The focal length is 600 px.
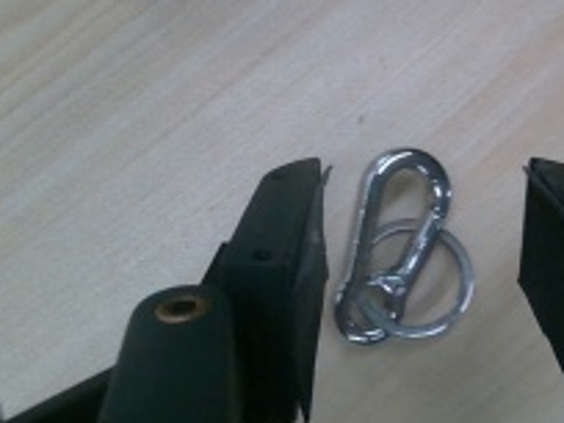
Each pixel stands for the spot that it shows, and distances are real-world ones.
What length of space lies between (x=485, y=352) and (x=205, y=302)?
0.319ft

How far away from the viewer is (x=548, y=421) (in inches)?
5.64

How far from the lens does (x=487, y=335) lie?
14.7cm

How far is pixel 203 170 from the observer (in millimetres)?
158

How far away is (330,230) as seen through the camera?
0.154 m

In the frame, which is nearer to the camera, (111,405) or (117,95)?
(111,405)

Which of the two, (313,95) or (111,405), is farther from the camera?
(313,95)

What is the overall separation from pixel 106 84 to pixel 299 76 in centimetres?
5.1

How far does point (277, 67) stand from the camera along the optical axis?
161 mm

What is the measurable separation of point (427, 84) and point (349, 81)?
0.070 feet

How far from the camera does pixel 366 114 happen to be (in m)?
0.158

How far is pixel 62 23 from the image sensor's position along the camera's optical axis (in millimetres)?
166

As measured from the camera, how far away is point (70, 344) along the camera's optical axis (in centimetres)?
15.3

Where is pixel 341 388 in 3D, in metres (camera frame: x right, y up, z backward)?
(0.015, -0.043, -0.147)

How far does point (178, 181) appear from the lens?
0.158 metres

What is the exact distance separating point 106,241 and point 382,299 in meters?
0.070

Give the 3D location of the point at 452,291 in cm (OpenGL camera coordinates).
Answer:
(4.3, -2.0, -15.0)

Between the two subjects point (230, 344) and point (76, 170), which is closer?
point (230, 344)

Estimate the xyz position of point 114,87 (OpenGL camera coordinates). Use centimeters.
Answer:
(-4.3, 3.3, -16.3)

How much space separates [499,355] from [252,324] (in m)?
0.093

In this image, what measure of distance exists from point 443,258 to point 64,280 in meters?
0.094
